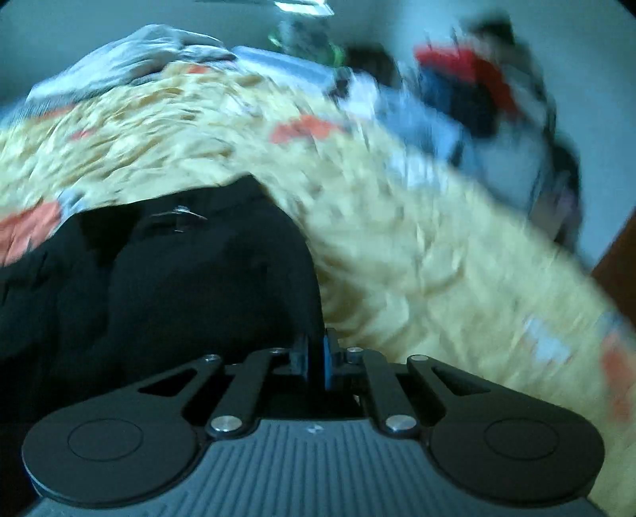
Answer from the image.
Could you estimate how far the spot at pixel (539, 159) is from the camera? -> 1213 millimetres.
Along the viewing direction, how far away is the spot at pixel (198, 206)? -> 230 millimetres.
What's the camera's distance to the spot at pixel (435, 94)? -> 1264 millimetres.
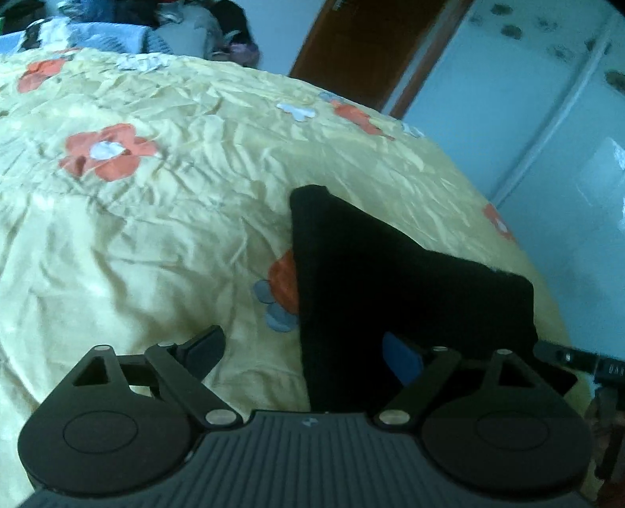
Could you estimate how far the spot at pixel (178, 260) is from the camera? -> 163 millimetres.
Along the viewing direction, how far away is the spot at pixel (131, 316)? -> 127 millimetres.
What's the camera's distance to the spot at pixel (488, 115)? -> 848 millimetres.
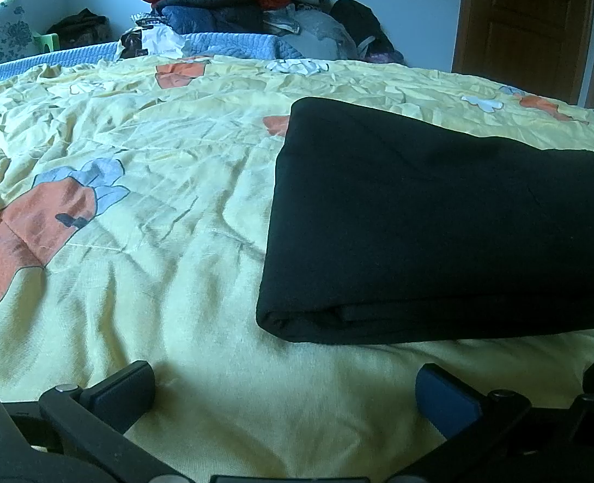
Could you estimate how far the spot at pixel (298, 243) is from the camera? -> 167 millimetres.
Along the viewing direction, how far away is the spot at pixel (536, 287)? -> 149 millimetres.
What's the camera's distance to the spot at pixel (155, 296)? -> 173 millimetres.
